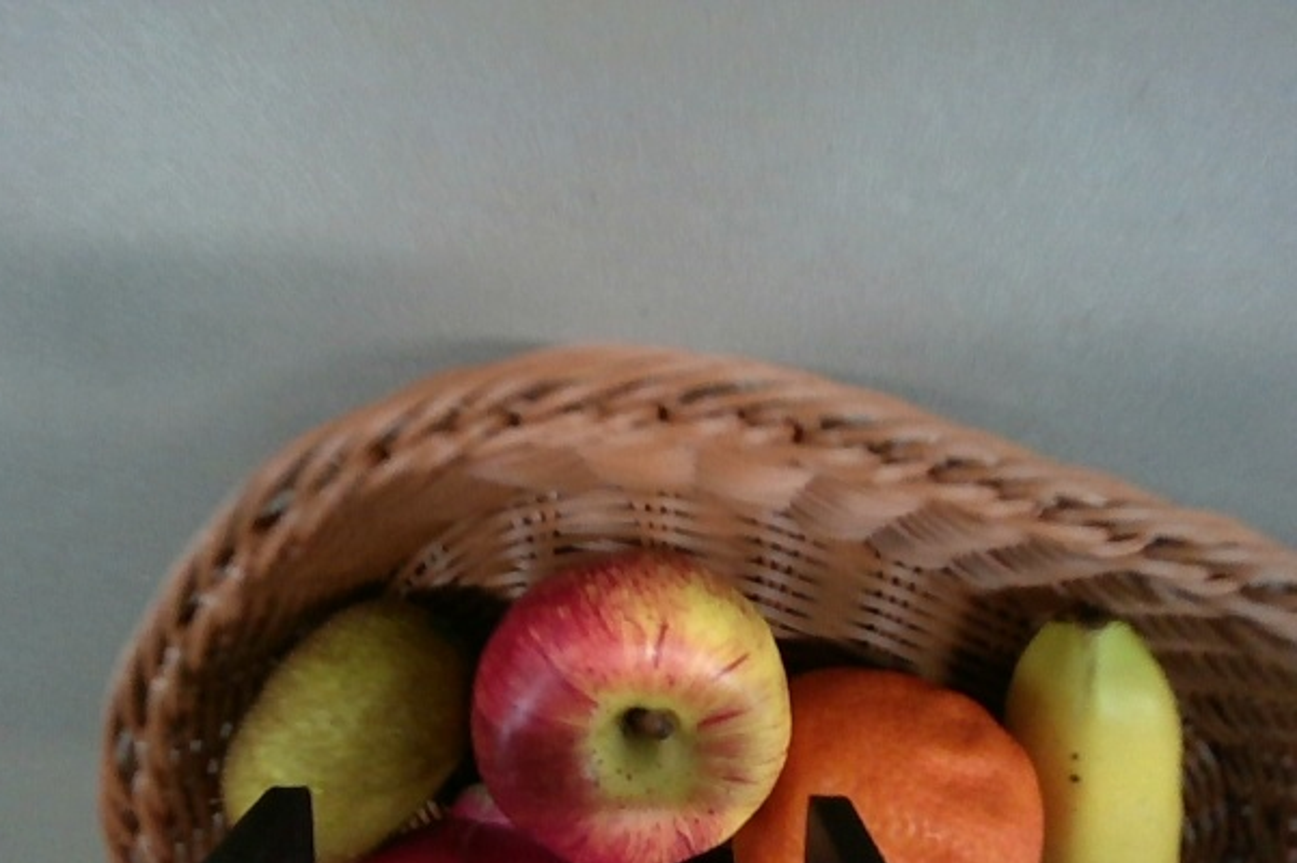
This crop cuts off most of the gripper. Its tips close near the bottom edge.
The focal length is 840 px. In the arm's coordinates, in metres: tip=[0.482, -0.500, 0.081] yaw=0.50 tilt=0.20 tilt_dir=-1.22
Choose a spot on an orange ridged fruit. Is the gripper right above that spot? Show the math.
Orange ridged fruit: pixel (898, 799)
Spot straight below the gripper: (564, 814)
Offset right in the picture ≈ 0.073 m
Offset up in the picture ≈ -0.006 m
Picture right, in the arm's axes = (cos(yaw), sin(yaw)) = (cos(0.50), sin(0.50)) = (0.878, 0.479)
Picture up, in the arm's axes = (-sin(yaw), cos(yaw)) = (-0.479, 0.878)
Move = offset right * picture right + offset up * picture up = 0.073 * (0.878, 0.479) + (-0.006) * (-0.479, 0.878) = (0.067, 0.030) m
New position = tip + move = (0.482, -0.500) + (0.067, 0.030) = (0.549, -0.470) m
Distance to move = sqrt(0.067^2 + 0.030^2) = 0.073 m
Lined up (within 0.02 m)? 0.073 >= 0.02, so no
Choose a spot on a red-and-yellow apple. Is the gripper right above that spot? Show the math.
Red-and-yellow apple: pixel (629, 710)
Spot straight below the gripper: (564, 814)
Offset right in the picture ≈ 0.014 m
Offset up in the picture ≈ 0.021 m
Picture right, in the arm's axes = (cos(yaw), sin(yaw)) = (cos(0.50), sin(0.50)) = (0.878, 0.479)
Picture up, in the arm's axes = (-sin(yaw), cos(yaw)) = (-0.479, 0.878)
Move = offset right * picture right + offset up * picture up = 0.014 * (0.878, 0.479) + 0.021 * (-0.479, 0.878) = (0.002, 0.025) m
New position = tip + move = (0.482, -0.500) + (0.002, 0.025) = (0.484, -0.475) m
Distance to move = sqrt(0.002^2 + 0.025^2) = 0.025 m
Lined up (within 0.02 m)? 0.025 >= 0.02, so no
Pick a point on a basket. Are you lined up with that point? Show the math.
Basket: pixel (780, 441)
Spot straight below the gripper: (564, 814)
Offset right in the picture ≈ 0.043 m
Offset up in the picture ≈ 0.075 m
Picture right, in the arm's axes = (cos(yaw), sin(yaw)) = (cos(0.50), sin(0.50)) = (0.878, 0.479)
Picture up, in the arm's axes = (-sin(yaw), cos(yaw)) = (-0.479, 0.878)
Move = offset right * picture right + offset up * picture up = 0.043 * (0.878, 0.479) + 0.075 * (-0.479, 0.878) = (0.002, 0.086) m
New position = tip + move = (0.482, -0.500) + (0.002, 0.086) = (0.484, -0.414) m
Distance to move = sqrt(0.002^2 + 0.086^2) = 0.086 m
Lined up (within 0.02 m)? 0.086 >= 0.02, so no
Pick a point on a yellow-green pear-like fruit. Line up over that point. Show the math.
Yellow-green pear-like fruit: pixel (348, 721)
Spot straight below the gripper: (564, 814)
Offset right in the picture ≈ -0.047 m
Offset up in the picture ≈ 0.016 m
Picture right, in the arm's axes = (cos(yaw), sin(yaw)) = (cos(0.50), sin(0.50)) = (0.878, 0.479)
Picture up, in the arm's axes = (-sin(yaw), cos(yaw)) = (-0.479, 0.878)
Move = offset right * picture right + offset up * picture up = -0.047 * (0.878, 0.479) + 0.016 * (-0.479, 0.878) = (-0.049, -0.008) m
New position = tip + move = (0.482, -0.500) + (-0.049, -0.008) = (0.433, -0.508) m
Distance to move = sqrt((-0.049)^2 + (-0.008)^2) = 0.050 m
Lined up already (within 0.02 m)? 0.050 >= 0.02, so no
